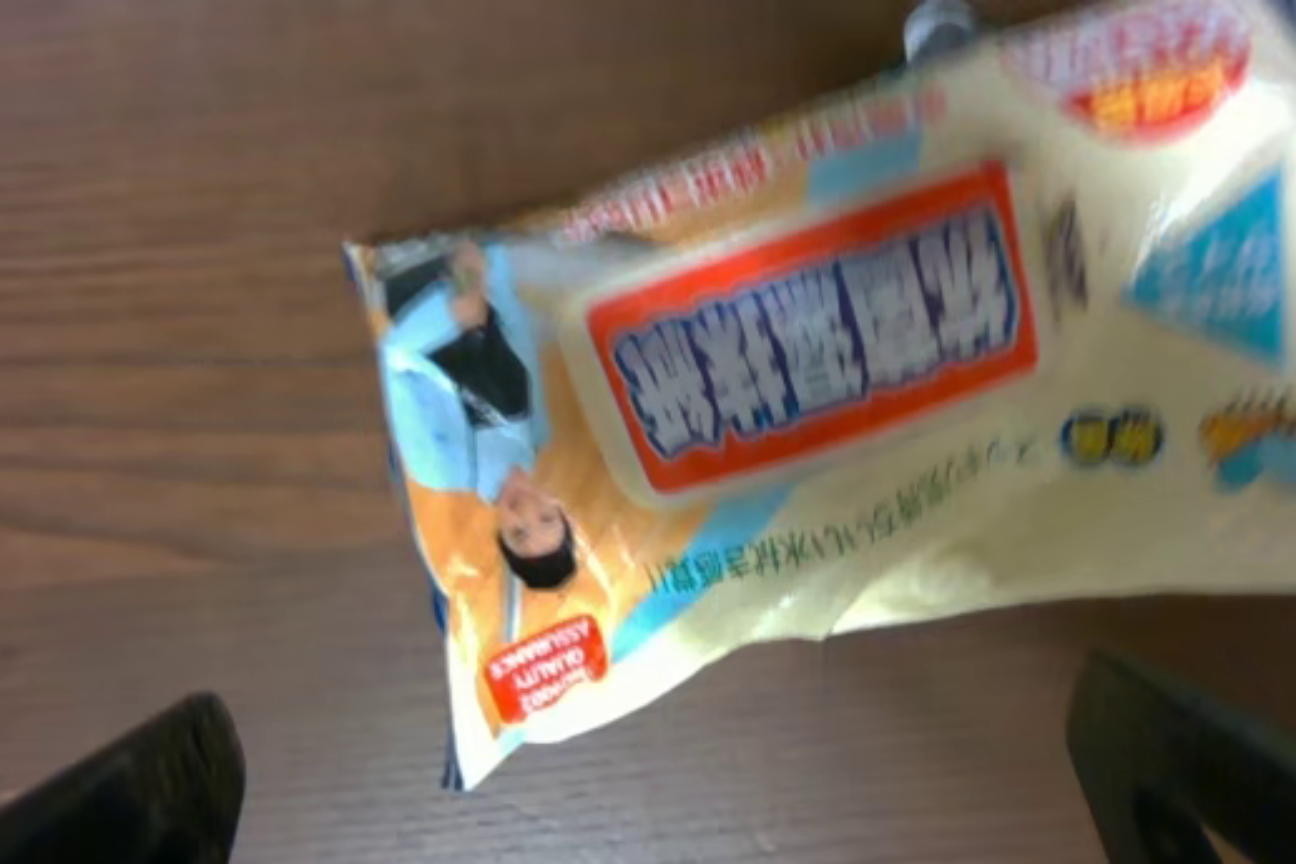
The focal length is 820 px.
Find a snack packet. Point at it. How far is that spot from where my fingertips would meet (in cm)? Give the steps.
Where the fingertips would meet: pixel (629, 748), depth: about 9.5 cm
Snack packet: pixel (975, 350), depth: about 15.8 cm
Forward = object depth - fingertip depth = 15.8 - 9.5 = 6.3 cm
Right of the fingertips: about 6.7 cm
Down from the fingertips: about -5.4 cm
Distance = sqrt(forward^2 + right^2 + down^2) = sqrt(6.3^2 + 6.7^2 + (-5.4)^2) = 10.7 cm
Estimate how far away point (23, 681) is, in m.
0.210
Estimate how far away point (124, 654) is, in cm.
21.0
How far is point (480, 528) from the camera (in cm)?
17.9
